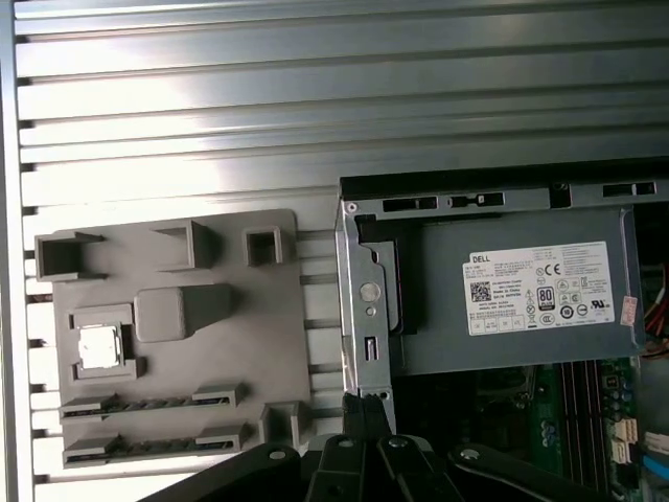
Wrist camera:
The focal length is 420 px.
Operator: What's the camera depth reading for the spot at pixel (28, 361) in millimeters? Tell me briefly.
Robot: About 366 millimetres from the camera.
Operator: For this image, determine the depth of the spot at pixel (243, 96). (Unit: millimeters) Tell me briefly.
Robot: 374 millimetres, roughly.
Operator: Can you measure the power supply at (523, 303) to the cpu at (100, 346) in millimeters? Tell me briefly.
Robot: About 328 millimetres.
Operator: How far into the scene is the spot at pixel (566, 18), counting from the camera in millimeters? Tell me briefly.
Robot: It's 377 millimetres away.
Operator: Relative to the camera, is the cpu at (100, 346) farther off than the power supply at (523, 303)?
Robot: yes
Operator: What's nearer the camera in this picture, the grey fixture plate at (252, 315) or the spot at pixel (355, 234)? Tell me briefly.
Robot: The spot at pixel (355, 234), by the look of it.
Operator: What's the distance to the spot at pixel (347, 35) from the camera position in millimeters? Tell me briefly.
Robot: Estimated at 376 millimetres.
